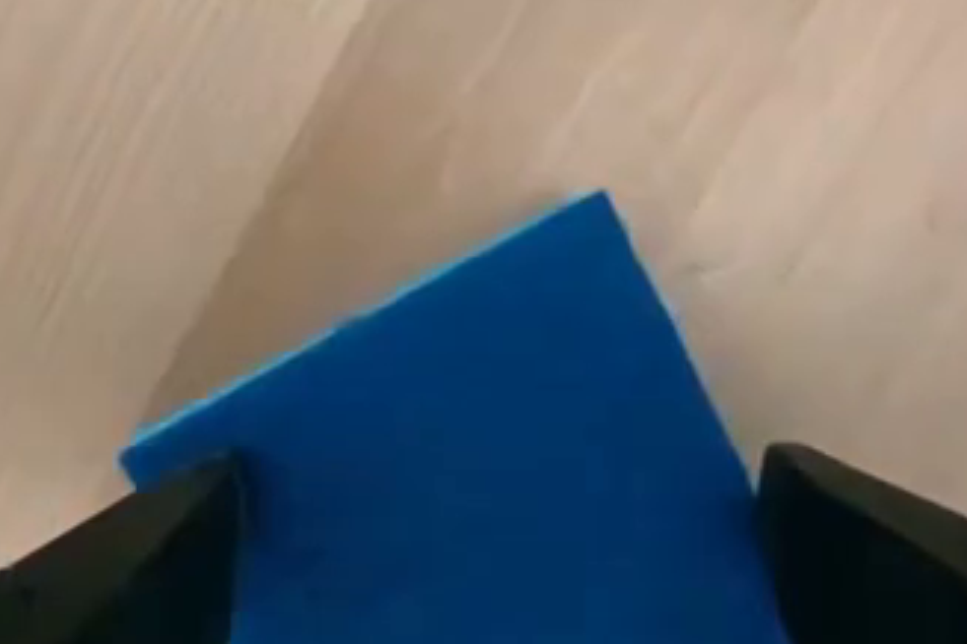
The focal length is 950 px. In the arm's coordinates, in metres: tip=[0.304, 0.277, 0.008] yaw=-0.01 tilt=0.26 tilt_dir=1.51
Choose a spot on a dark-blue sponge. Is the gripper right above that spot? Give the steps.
Dark-blue sponge: pixel (483, 494)
Where the gripper would land: (492, 482)
Gap right in the picture ≈ -0.002 m
Gap up in the picture ≈ 0.001 m
Picture right, in the arm's axes = (cos(yaw), sin(yaw)) = (cos(-0.01), sin(-0.01)) = (1.000, -0.010)
Picture up, in the arm's axes = (-sin(yaw), cos(yaw)) = (0.010, 1.000)
Move = gap right * picture right + gap up * picture up = -0.002 * (1.000, -0.010) + 0.001 * (0.010, 1.000) = (-0.002, 0.001) m
New position = tip + move = (0.304, 0.277) + (-0.002, 0.001) = (0.302, 0.278) m
Distance to move = sqrt((-0.002)^2 + 0.001^2) = 0.002 m
Lined up (within 0.02 m)? 0.002 < 0.02, so yes
